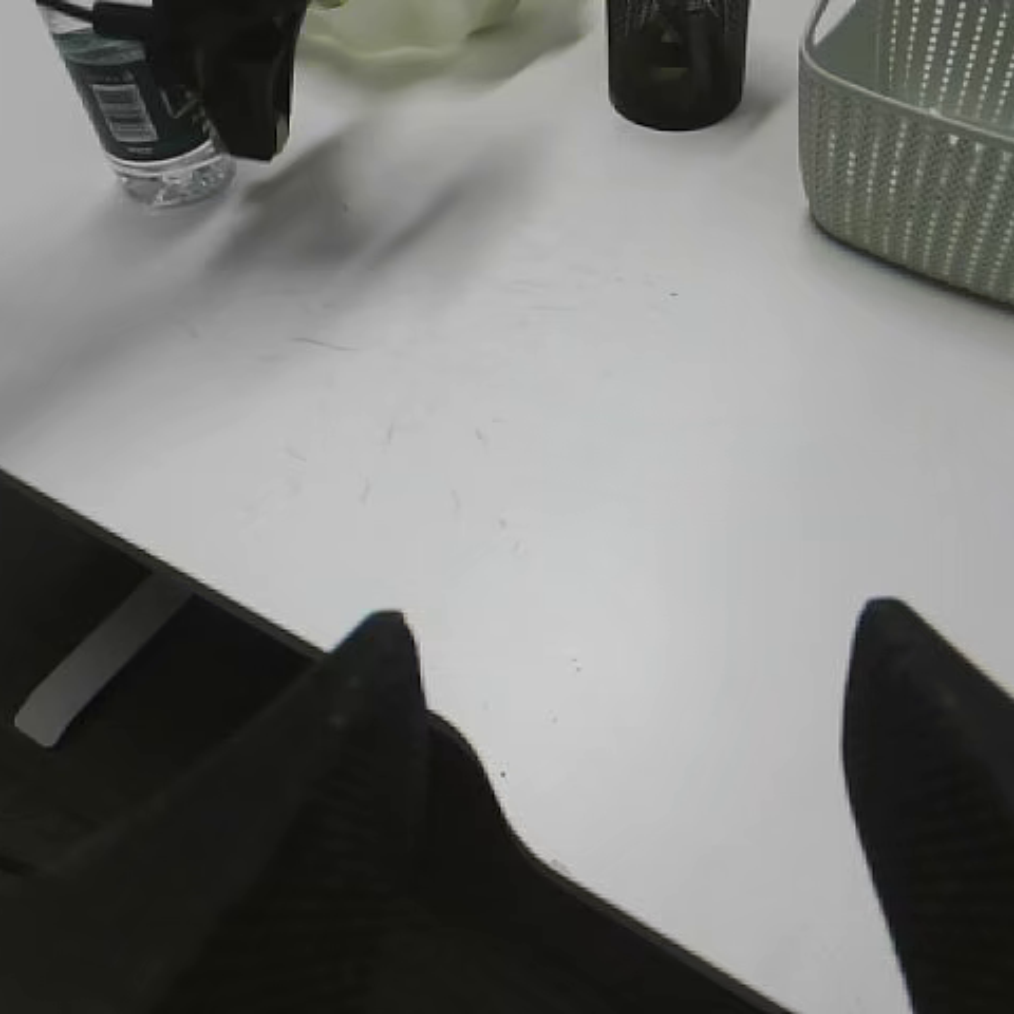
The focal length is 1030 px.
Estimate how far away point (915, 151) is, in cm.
44.0
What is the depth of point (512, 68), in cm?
61.0
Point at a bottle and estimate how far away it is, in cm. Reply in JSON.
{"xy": [140, 108], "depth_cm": 48.5}
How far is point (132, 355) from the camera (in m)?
0.465
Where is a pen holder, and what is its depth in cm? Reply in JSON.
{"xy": [677, 51], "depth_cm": 54.6}
